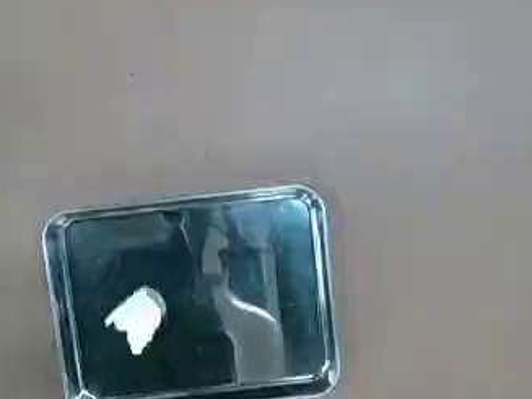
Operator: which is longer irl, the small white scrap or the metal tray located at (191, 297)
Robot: the metal tray
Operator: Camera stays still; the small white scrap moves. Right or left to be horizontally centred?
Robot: right
